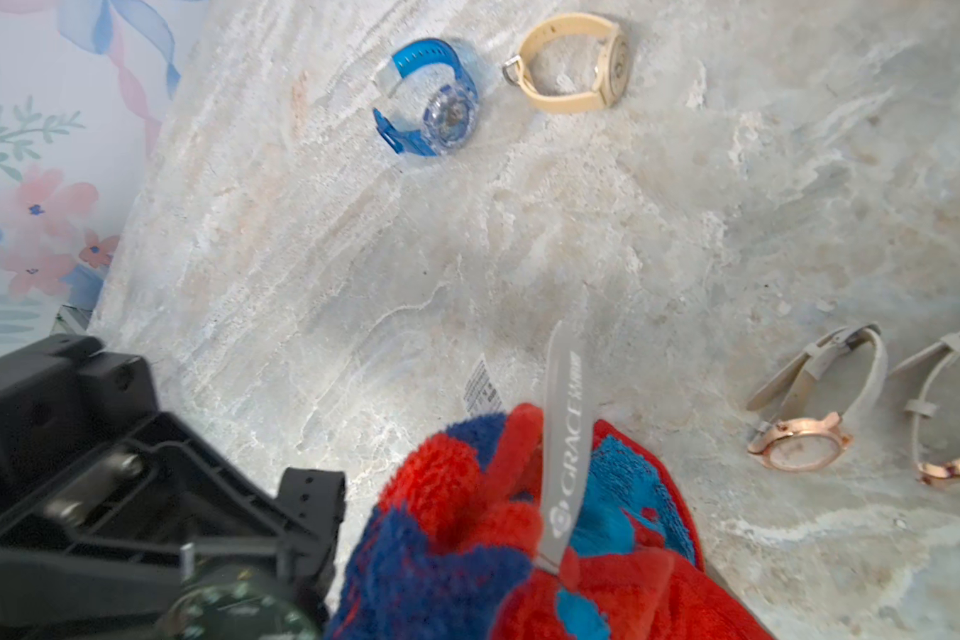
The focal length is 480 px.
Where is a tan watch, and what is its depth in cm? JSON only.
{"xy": [576, 23], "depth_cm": 28.9}
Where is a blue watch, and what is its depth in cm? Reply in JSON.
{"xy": [453, 106], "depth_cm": 30.8}
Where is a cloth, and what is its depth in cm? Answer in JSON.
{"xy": [429, 587], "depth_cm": 7.4}
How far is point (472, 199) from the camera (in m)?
0.32
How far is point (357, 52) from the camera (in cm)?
39.3
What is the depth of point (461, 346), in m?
0.31
